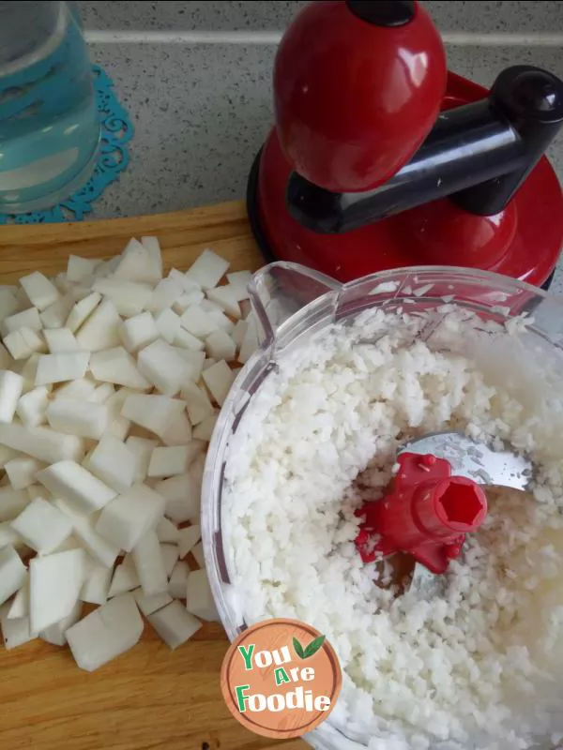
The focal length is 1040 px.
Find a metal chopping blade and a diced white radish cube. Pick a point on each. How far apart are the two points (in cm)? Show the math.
Metal chopping blade: pixel (472, 469), depth ≈ 43.6 cm
Diced white radish cube: pixel (54, 587), depth ≈ 41.0 cm
Gap in the image plane ≈ 17.5 cm
Depth gap = 43.6 - 41.0 = 2.6 cm
Straight-line distance = √(gap in the image plane² + depth gap²) = √(17.5² + 2.6²) = 17.7 cm
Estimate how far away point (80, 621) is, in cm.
41.7
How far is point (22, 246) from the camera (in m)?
0.471
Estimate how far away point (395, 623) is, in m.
0.427
